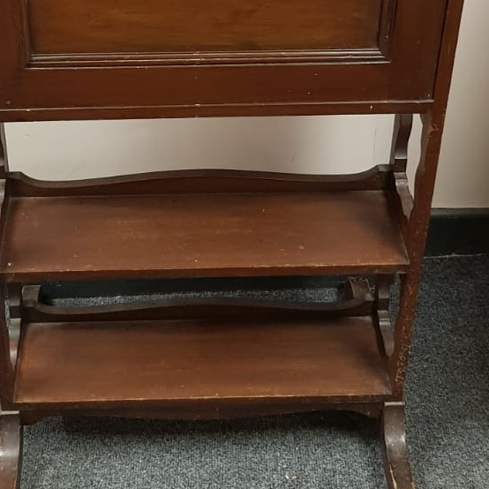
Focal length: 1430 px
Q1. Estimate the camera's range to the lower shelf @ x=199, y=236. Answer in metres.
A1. 1.87

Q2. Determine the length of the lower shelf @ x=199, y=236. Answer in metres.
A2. 0.52

